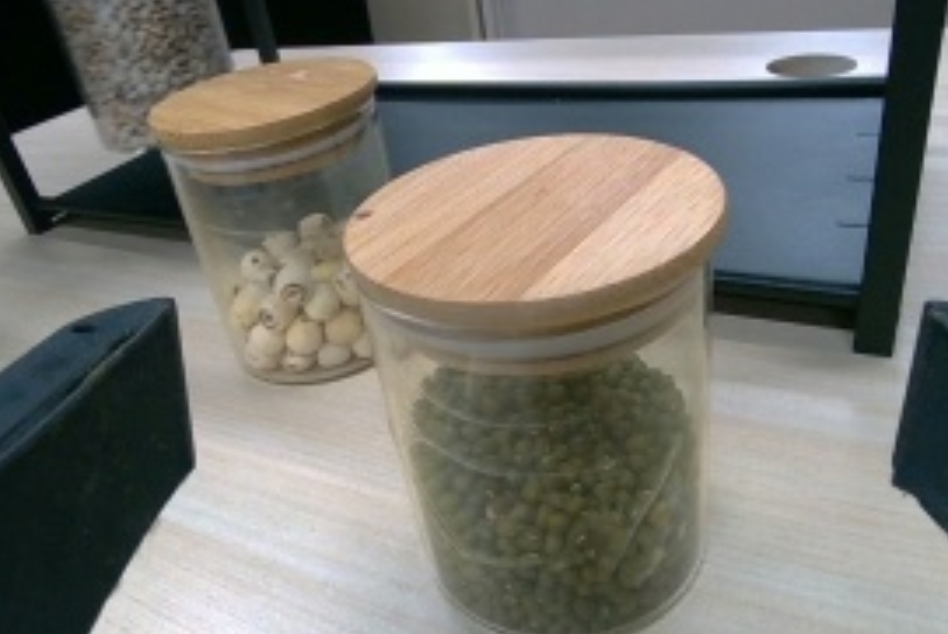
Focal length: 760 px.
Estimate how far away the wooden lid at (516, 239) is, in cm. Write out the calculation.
Real size ≈ 6.4 cm
Opposite edges: (353, 269), (724, 201)
Apparent size = √((724 - 353)² + (269 - 201)²) = 377 px
Depth = focal length × real size / apparent size = 760 × 6.4 / 377 = 12.9 cm
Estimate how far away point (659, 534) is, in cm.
14.4
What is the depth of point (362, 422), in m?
0.222
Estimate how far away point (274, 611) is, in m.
0.169
